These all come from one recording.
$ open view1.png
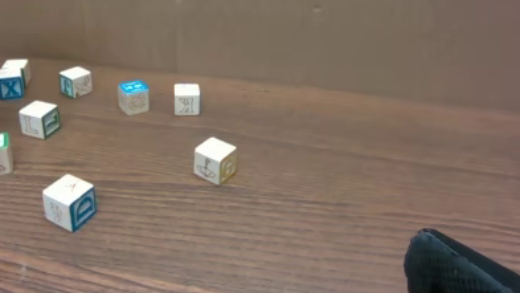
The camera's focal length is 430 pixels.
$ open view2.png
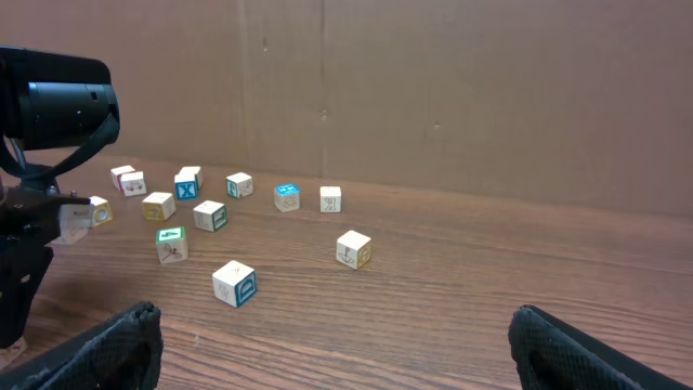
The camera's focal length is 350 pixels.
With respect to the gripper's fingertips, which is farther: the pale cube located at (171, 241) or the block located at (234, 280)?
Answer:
the pale cube
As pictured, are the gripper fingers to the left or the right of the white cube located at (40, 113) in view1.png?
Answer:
right
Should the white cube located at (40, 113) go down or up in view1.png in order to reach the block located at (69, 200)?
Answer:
down
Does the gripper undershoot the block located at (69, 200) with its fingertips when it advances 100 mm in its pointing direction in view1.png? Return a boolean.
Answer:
true
